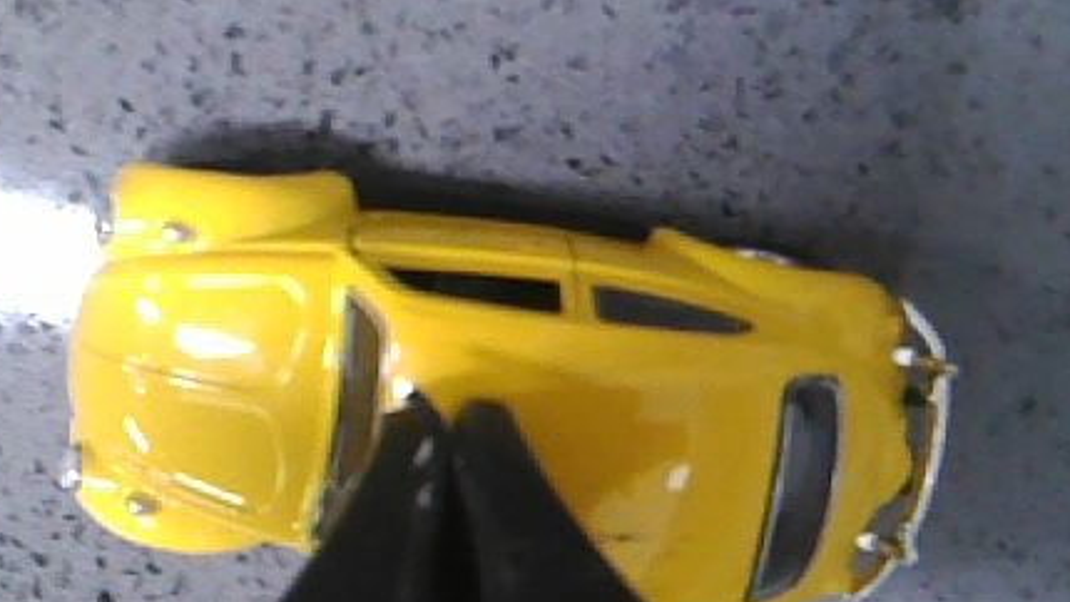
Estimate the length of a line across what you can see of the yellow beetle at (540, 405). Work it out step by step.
Physical size: about 10.7 cm
Opposite edges: (73, 333), (936, 467)
Apparent size = sqrt((936 - 73)^2 + (467 - 333)^2) = 873 px
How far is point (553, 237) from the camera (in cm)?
14.5
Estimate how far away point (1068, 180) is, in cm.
16.3
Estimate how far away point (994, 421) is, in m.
0.167
